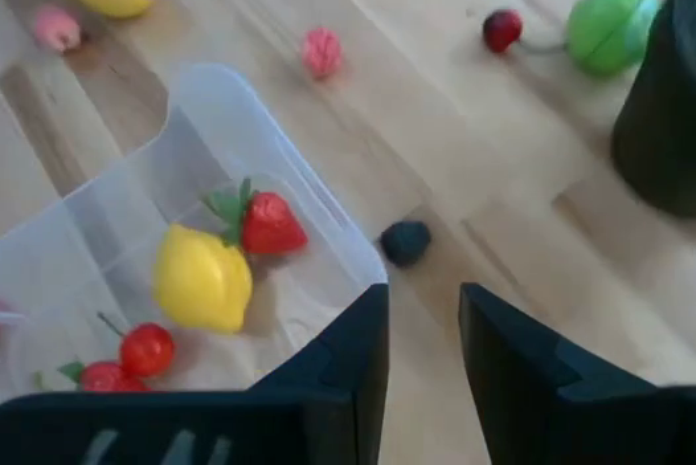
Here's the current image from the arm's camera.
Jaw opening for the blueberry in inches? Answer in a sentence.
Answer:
The blueberry is roughly 1.1 in across.
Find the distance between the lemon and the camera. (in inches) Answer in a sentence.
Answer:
In camera coordinates, the lemon has a depth of 7.7 in.
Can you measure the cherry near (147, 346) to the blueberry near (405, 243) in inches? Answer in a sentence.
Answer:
Measured point to point, the cherry and the blueberry are 5.4 in apart.
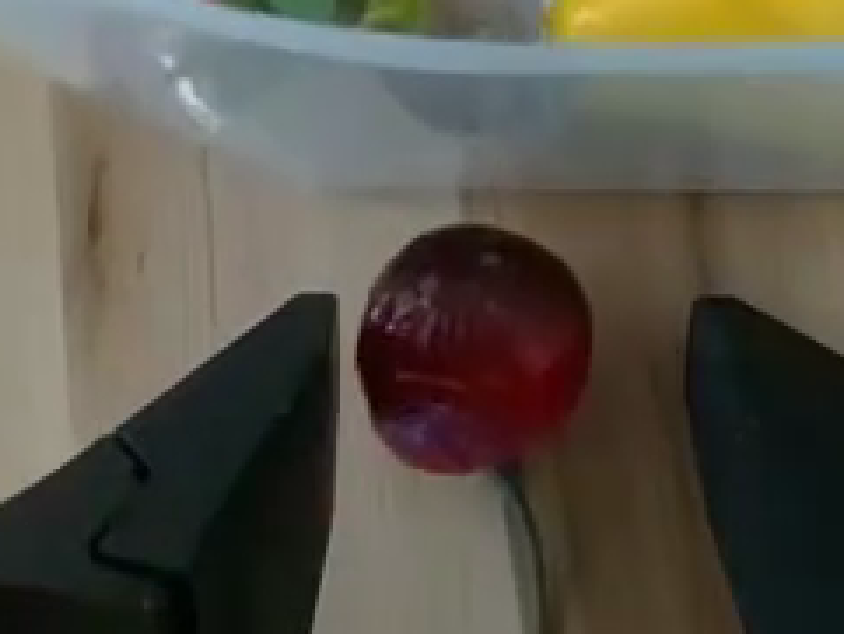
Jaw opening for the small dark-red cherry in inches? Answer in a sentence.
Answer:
The small dark-red cherry is roughly 0.8 in across.
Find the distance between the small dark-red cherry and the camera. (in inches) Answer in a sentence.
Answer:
In camera coordinates, the small dark-red cherry has a depth of 3.8 in.
